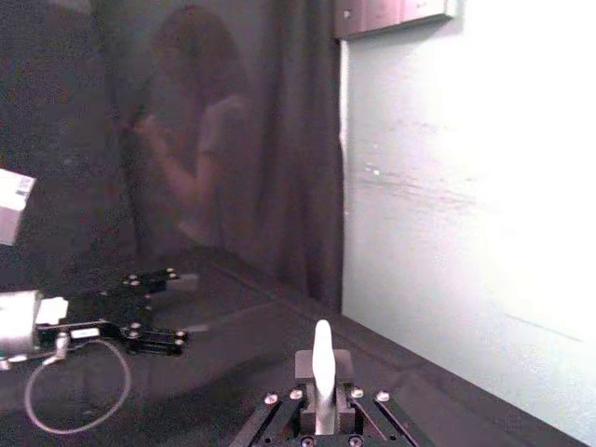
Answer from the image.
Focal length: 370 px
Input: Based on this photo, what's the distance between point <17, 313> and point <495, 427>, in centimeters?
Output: 47.0 cm
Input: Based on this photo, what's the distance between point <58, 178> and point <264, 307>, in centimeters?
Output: 46.8 cm
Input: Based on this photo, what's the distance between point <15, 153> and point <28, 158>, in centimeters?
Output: 2.0 cm
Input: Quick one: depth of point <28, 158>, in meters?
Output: 0.660 m
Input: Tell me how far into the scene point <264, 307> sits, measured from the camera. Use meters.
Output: 0.611 m
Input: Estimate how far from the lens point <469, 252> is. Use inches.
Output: 28.2 in
